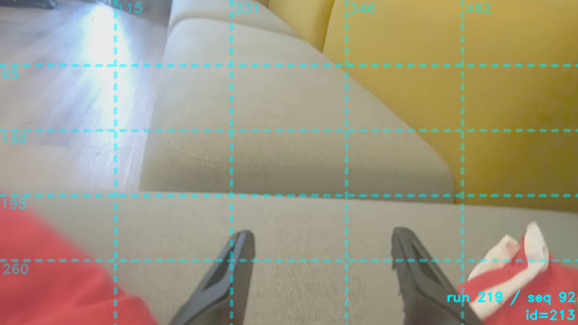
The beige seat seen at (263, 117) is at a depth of 62.3 centimetres.
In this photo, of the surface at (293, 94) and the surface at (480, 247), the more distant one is the surface at (293, 94).
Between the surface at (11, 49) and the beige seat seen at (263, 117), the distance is 179.7 centimetres.
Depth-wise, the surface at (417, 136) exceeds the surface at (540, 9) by 16.9 centimetres.
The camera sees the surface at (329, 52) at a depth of 147.6 centimetres.
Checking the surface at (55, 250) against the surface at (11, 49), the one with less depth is the surface at (55, 250).
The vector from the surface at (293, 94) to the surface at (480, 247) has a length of 51.0 centimetres.
